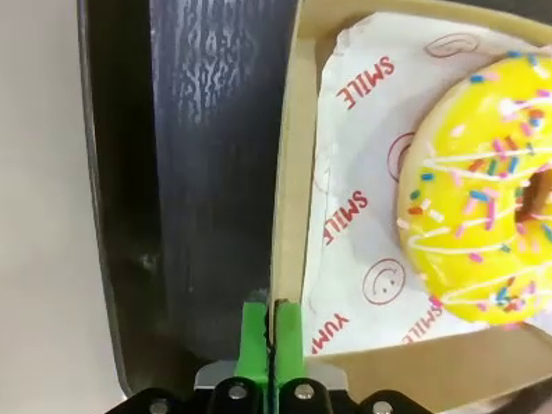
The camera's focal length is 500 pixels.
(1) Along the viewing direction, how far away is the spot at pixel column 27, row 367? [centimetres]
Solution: 46.3 cm
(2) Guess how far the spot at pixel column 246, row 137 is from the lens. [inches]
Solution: 15.4 in
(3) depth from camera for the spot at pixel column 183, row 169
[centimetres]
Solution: 39.7 cm
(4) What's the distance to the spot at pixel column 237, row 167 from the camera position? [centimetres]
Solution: 39.9 cm
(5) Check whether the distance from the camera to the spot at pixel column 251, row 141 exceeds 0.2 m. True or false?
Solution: true
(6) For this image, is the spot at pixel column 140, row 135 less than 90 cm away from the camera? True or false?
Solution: true
